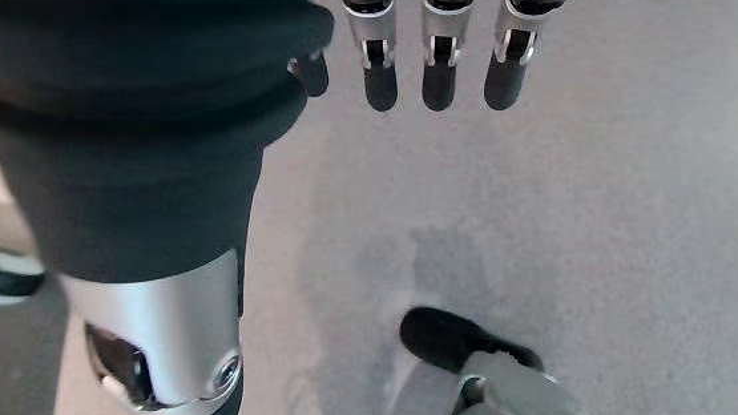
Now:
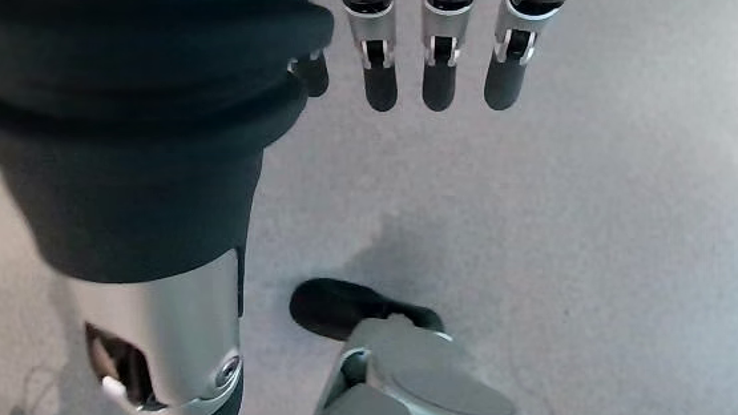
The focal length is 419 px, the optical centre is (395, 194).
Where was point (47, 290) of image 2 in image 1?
hidden
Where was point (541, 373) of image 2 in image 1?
out of view
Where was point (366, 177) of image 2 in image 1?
[475, 219]
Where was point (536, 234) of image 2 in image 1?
[642, 293]
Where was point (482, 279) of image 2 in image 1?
[583, 331]
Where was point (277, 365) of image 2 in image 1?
[381, 385]
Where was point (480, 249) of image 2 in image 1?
[584, 301]
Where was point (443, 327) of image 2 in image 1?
[542, 374]
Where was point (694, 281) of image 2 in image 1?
out of view
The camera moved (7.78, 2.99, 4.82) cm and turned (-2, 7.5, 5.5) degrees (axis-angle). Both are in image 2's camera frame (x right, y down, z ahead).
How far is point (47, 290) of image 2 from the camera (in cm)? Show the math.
Same point in image 1: hidden, so can't triangulate
Estimated depth ≈ 51.8 cm
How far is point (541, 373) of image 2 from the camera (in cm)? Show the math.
Same point in image 1: out of view, so can't triangulate
Estimated depth ≈ 54.7 cm
